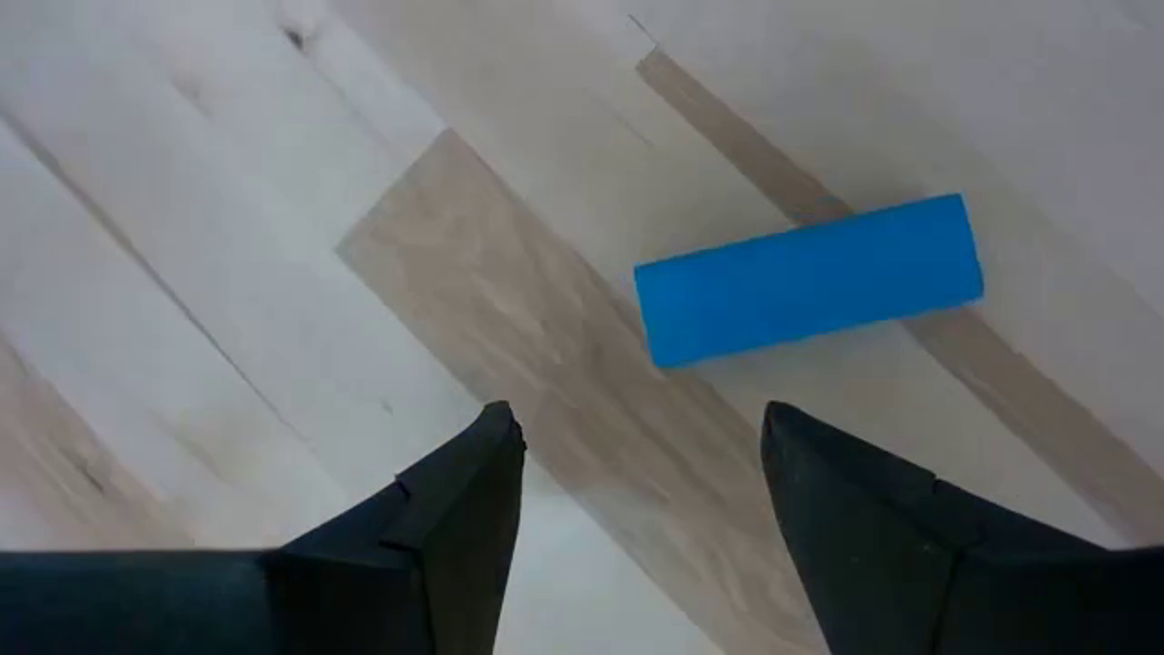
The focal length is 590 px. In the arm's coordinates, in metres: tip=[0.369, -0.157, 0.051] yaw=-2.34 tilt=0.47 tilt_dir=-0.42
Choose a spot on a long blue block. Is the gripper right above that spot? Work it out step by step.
Long blue block: pixel (808, 282)
Spot straight below the gripper: (655, 422)
Error right in the picture ≈ 0.035 m
Error up in the picture ≈ 0.033 m
Picture right, in the arm's axes = (cos(yaw), sin(yaw)) = (cos(-2.34), sin(-2.34)) = (-0.696, -0.718)
Picture up, in the arm's axes = (-sin(yaw), cos(yaw)) = (0.718, -0.696)
Move = error right × picture right + error up × picture up = 0.035 × (-0.696, -0.718) + 0.033 × (0.718, -0.696) = (-0.001, -0.048) m
Target = tip + move = (0.369, -0.157) + (-0.001, -0.048) = (0.368, -0.205) m
Length of the move = √((-0.001)² + (-0.048)²) = 0.048 m
Lined up (within 0.02 m)? 0.048 ≥ 0.02, so no
